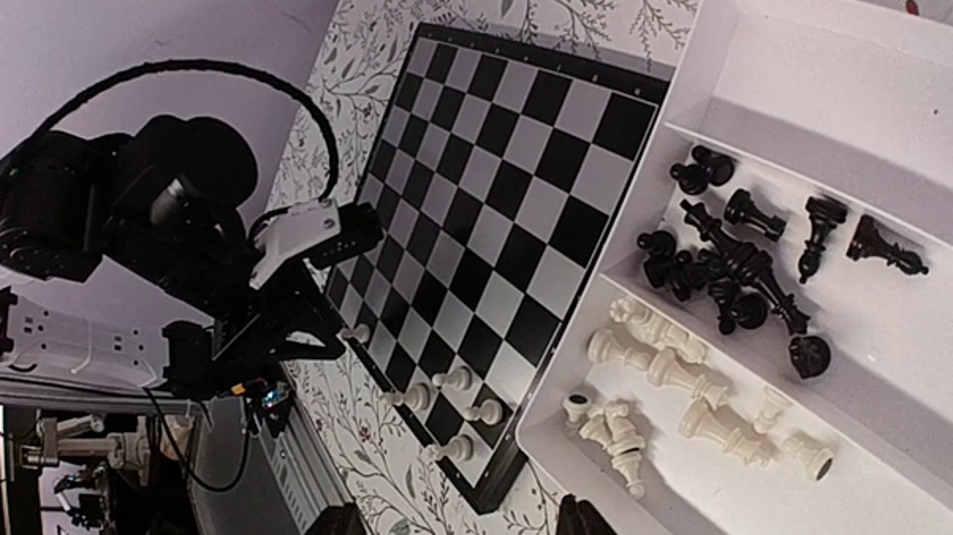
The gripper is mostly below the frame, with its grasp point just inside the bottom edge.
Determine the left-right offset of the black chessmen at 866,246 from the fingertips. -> right by 16.7 cm
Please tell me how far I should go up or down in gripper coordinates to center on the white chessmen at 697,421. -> down by 7.6 cm
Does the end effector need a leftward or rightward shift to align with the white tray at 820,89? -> right
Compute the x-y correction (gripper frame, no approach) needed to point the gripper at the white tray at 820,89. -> right by 17.1 cm; up by 6.9 cm
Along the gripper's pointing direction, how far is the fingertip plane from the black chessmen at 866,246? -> about 9.4 cm
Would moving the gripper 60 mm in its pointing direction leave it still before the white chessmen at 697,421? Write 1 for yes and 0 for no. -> 1
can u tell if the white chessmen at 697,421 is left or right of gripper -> right
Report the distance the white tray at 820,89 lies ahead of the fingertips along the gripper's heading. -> about 15.1 cm
